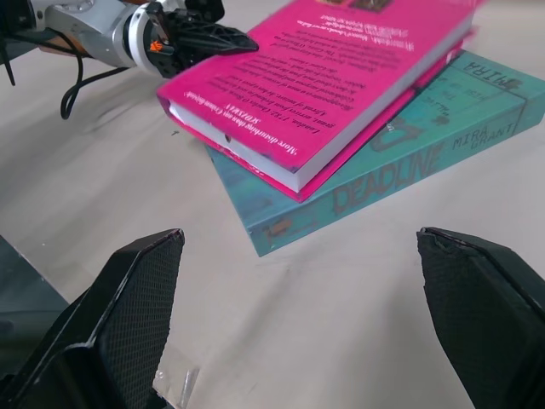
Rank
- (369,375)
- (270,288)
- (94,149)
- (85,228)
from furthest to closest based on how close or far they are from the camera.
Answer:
(94,149)
(85,228)
(270,288)
(369,375)

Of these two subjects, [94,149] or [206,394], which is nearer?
[206,394]

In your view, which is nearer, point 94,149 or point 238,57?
point 238,57

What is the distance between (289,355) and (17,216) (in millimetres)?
304

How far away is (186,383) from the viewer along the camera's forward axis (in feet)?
0.612

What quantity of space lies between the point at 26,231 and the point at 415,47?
37.1 centimetres

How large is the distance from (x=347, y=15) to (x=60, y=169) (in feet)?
1.105

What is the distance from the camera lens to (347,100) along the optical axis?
23.6 centimetres

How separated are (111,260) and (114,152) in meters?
0.330

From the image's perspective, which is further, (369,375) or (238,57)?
(238,57)

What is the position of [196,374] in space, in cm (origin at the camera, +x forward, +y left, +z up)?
(18.9, 4.1, -9.6)

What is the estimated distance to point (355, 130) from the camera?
22.7cm

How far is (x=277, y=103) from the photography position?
249mm

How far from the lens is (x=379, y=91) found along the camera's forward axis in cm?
23.5

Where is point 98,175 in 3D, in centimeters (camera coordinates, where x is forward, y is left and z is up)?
(34.3, 17.4, 2.8)

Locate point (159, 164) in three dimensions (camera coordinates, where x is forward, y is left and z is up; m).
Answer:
(0.333, 0.108, 0.038)

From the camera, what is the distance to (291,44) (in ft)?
0.985

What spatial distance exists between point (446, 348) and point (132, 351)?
7.2 cm

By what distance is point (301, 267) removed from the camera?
22.0 centimetres

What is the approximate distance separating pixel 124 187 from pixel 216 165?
0.111 meters

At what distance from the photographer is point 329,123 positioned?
22.3 centimetres

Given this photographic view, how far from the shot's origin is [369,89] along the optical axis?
0.239 m

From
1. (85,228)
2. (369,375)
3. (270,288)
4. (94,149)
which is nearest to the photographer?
(369,375)
